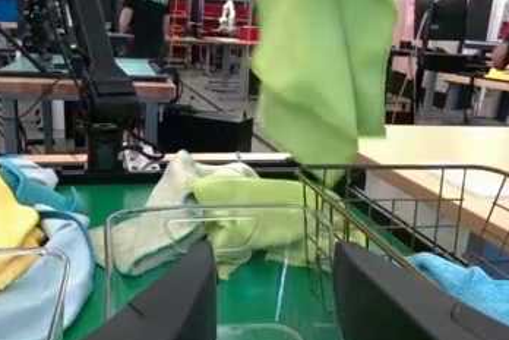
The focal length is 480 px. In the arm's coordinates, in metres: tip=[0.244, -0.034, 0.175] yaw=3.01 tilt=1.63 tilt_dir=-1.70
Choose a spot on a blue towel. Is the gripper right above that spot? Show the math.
Blue towel: at (502, 299)
Where the gripper would land: below the image
Error right in the image ≈ 0.178 m
Error up in the image ≈ 0.176 m
Image right, in the arm's axes = (cos(yaw), sin(yaw)) = (cos(3.01), sin(3.01)) = (-0.991, 0.131)
Image up, in the arm's axes = (-sin(yaw), cos(yaw)) = (-0.131, -0.991)
Move = error right · image right + error up · image up = 0.178 · (-0.991, 0.131) + 0.176 · (-0.131, -0.991) = (-0.199, -0.151) m
Goal = tip + move = (0.244, -0.034) + (-0.199, -0.151) = (0.045, -0.185) m
Distance to move = √((-0.199)² + (-0.151)²) = 0.250 m
Lined up (within 0.02 m)? 0.250 ≥ 0.02, so no
